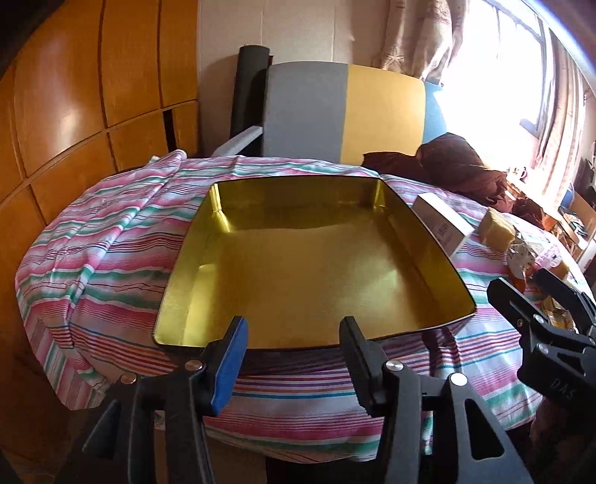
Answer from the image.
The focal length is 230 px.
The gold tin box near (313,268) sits 26 cm from the camera.
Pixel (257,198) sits 35 cm from the camera.
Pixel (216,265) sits 26 cm from the camera.
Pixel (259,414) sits 15 cm from the camera.
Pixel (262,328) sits 21 cm from the camera.
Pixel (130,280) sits 24 cm from the camera.
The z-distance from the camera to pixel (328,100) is 84 cm.
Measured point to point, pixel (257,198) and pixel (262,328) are 22 cm apart.
